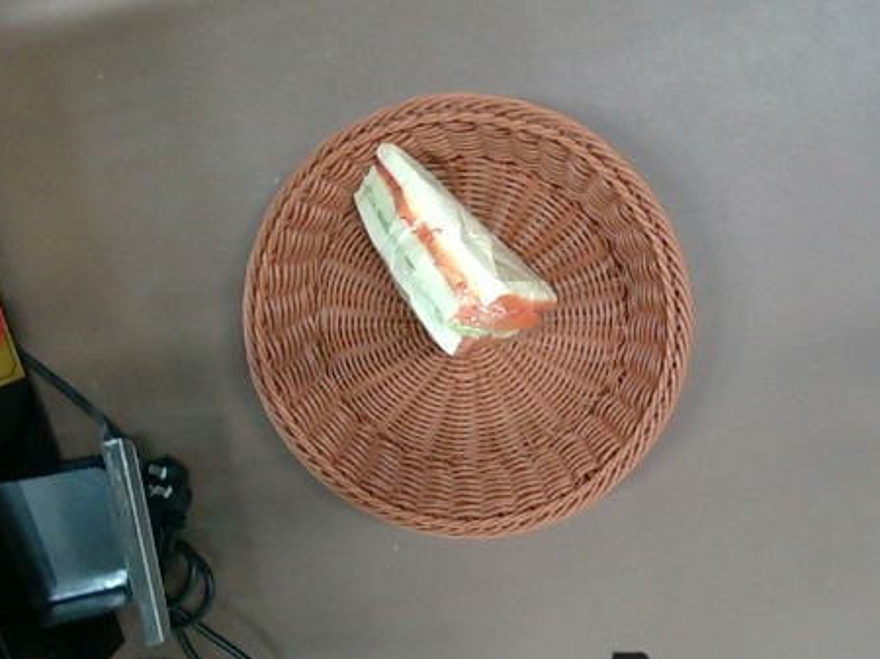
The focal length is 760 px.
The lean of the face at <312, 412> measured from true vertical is 37 degrees.
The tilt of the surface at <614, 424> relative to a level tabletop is 52 degrees.
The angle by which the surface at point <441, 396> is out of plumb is 89 degrees.
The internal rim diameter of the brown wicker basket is 275 mm.
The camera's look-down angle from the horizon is 78 degrees.
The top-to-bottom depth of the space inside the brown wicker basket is 43 mm.
